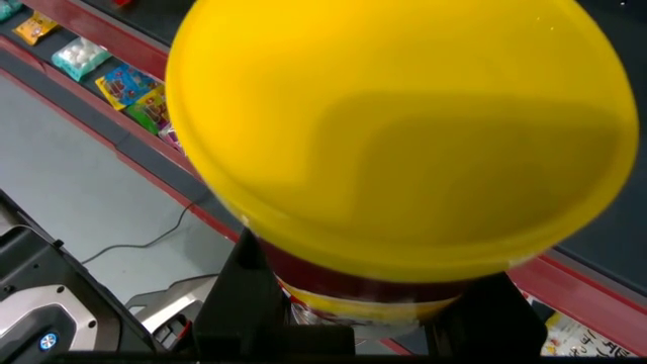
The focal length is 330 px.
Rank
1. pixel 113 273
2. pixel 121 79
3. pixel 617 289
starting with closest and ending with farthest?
pixel 617 289
pixel 121 79
pixel 113 273

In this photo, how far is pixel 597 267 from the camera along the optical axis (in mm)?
236

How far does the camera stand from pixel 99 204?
126.7 centimetres

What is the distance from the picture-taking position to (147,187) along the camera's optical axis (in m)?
1.270

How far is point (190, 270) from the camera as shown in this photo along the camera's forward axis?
1.164 meters

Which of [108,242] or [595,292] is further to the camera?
[108,242]

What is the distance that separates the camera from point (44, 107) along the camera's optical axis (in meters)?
1.439

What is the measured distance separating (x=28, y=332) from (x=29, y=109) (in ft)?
4.944

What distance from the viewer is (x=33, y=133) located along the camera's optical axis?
139.6cm

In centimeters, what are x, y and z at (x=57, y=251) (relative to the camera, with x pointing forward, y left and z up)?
(40.6, 32.3, -8.3)

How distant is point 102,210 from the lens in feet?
4.129

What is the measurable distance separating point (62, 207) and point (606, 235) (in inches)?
62.35

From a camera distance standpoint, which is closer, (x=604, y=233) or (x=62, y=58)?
(x=604, y=233)

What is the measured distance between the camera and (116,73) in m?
0.856

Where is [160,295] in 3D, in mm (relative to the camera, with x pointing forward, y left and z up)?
(1013, 492, -342)

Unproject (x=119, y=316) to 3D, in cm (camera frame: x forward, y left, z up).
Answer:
(40.1, 24.4, -16.1)

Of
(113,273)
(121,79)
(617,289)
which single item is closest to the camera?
(617,289)

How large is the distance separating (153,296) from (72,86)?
0.651 metres

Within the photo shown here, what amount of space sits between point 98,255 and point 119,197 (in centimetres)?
21.8

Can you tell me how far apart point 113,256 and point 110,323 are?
95.7cm

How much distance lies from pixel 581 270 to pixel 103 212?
1.434 meters

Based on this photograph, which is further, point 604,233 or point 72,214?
point 72,214

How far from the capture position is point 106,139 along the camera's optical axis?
1.285 metres
